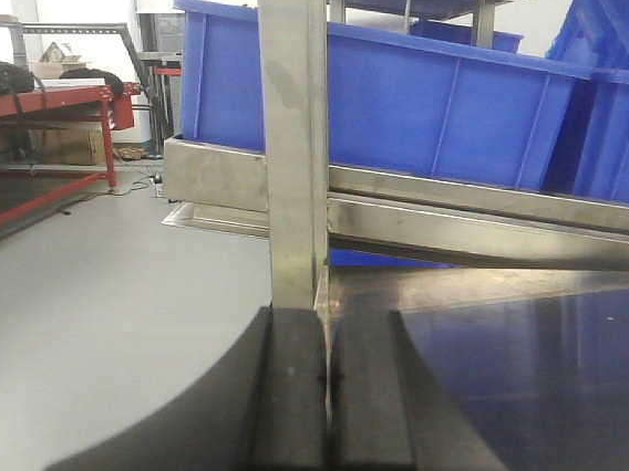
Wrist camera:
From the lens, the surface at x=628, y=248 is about 61 cm away.
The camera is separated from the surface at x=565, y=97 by 62 cm.
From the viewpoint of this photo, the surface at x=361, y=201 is 60 cm away.
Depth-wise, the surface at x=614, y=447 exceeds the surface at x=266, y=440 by 25 cm.
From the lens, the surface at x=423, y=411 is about 8 cm away.
